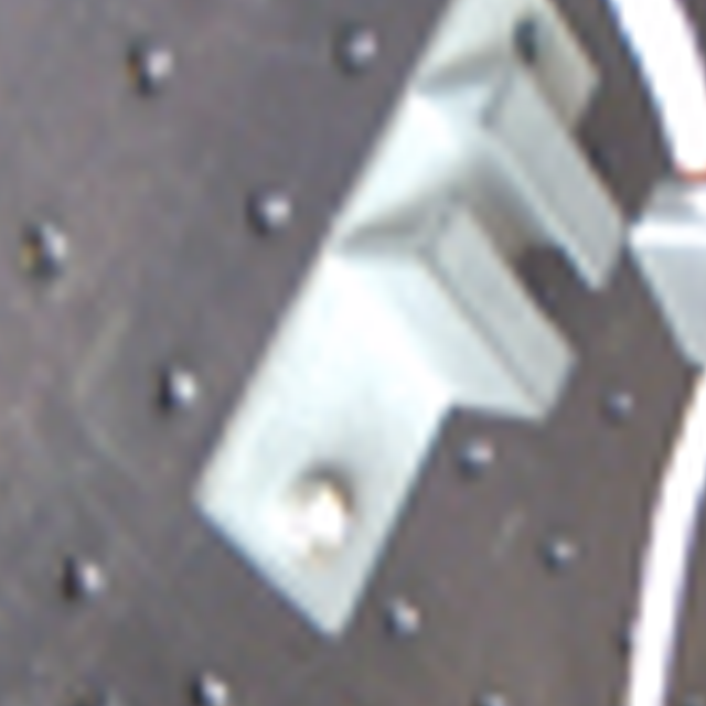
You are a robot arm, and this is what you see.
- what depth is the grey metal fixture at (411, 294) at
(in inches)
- 6.3in
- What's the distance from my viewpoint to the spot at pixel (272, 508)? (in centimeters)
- 16.5cm
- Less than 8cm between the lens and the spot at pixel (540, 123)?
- no
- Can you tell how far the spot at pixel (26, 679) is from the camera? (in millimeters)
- 150mm
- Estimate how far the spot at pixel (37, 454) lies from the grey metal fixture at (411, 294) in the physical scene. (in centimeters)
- 5.4cm
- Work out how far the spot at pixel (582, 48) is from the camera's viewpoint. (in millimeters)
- 198mm
